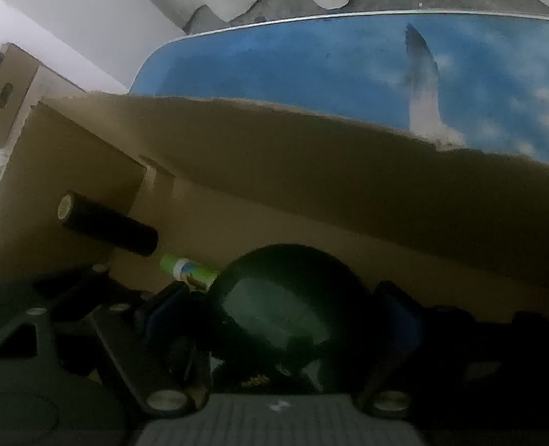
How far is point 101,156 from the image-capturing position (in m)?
0.252

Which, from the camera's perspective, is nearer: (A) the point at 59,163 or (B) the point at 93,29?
(A) the point at 59,163

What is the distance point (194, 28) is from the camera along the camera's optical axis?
1.150 meters

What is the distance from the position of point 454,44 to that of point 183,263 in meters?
0.210

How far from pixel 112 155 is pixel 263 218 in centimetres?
12.8

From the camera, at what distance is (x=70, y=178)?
238 mm

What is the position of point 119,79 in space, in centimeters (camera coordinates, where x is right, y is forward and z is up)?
(-47.3, 102.0, 43.1)

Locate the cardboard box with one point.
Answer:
(325, 173)

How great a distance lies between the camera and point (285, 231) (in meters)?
0.213

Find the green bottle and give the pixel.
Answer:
(290, 301)

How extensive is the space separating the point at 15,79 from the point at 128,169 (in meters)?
0.993

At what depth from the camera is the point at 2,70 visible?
84.3cm

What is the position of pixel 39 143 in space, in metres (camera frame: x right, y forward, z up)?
(-0.158, 0.213, 0.051)

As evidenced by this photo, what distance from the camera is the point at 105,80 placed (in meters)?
1.021

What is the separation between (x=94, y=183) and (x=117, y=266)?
6.5 centimetres

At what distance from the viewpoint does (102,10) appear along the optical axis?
0.894 meters

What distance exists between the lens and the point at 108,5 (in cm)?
90.6

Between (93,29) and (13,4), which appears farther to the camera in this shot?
(93,29)

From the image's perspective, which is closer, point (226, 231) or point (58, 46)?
point (226, 231)
